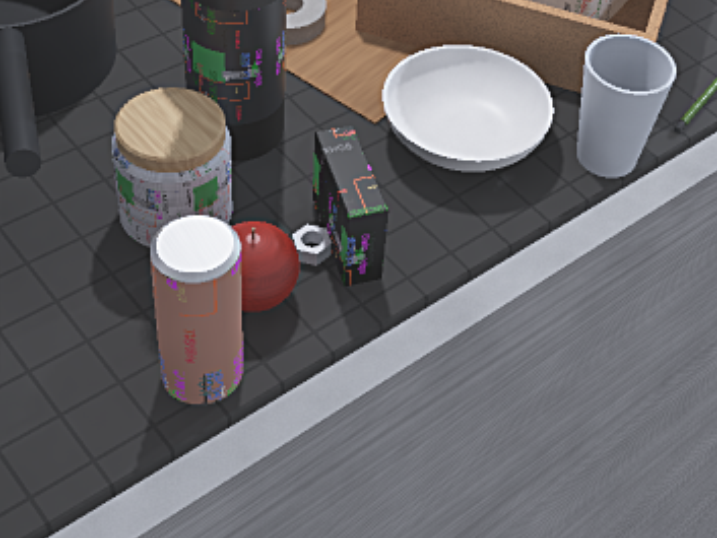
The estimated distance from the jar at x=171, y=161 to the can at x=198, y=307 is 138mm.
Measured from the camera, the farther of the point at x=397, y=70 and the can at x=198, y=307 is the point at x=397, y=70.
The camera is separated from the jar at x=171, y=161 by 870mm.
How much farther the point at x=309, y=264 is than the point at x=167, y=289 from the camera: 171mm.
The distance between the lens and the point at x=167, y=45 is 1090mm.
